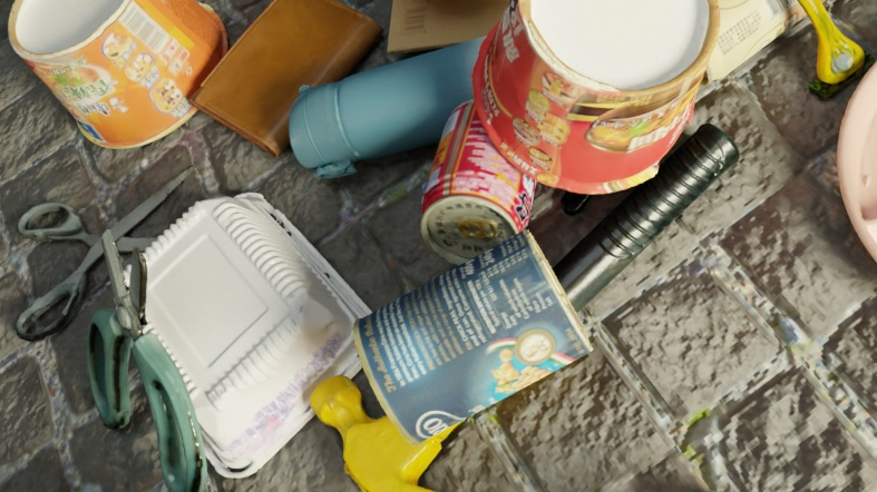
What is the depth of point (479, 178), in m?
0.607
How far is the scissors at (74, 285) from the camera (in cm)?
77.4
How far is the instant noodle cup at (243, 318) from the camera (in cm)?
67.1
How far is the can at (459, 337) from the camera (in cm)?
55.7
